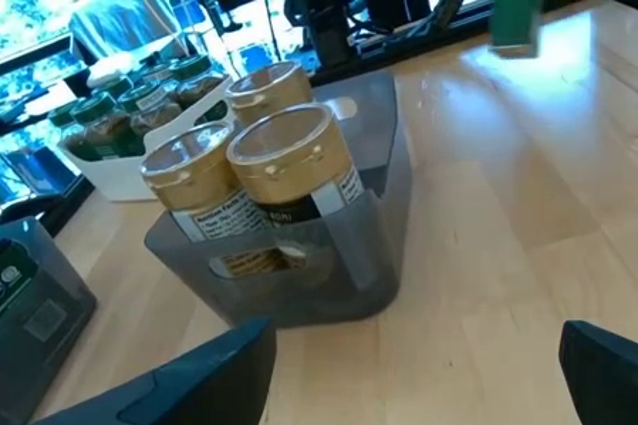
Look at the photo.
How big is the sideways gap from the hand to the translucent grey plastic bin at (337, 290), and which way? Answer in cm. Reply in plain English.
Seen from the wrist camera, the translucent grey plastic bin at (337, 290) is offset from the fingertips by 3.3 cm to the left.
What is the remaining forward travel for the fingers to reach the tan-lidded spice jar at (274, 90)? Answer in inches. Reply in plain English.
The forward offset of the tan-lidded spice jar at (274, 90) from the gripper's fingertips along the gripper's axis is 8.7 in.
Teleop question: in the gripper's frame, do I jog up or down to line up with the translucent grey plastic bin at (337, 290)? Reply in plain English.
In the gripper frame, pointing straight at the translucent grey plastic bin at (337, 290) requires the gripper to move down.
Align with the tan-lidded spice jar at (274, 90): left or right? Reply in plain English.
With respect to the fingers, the tan-lidded spice jar at (274, 90) is located on the left.
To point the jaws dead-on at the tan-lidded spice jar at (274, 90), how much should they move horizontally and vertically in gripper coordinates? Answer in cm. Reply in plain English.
To center the tan-lidded spice jar at (274, 90) on the tool axis, the gripper moves 7.8 cm to the left and 5.8 cm up.
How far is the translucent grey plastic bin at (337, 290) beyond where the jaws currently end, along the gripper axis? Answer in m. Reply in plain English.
Ignoring sideways offset, the translucent grey plastic bin at (337, 290) is ahead of the fingertips along the gripper's pointing direction by 0.144 m.
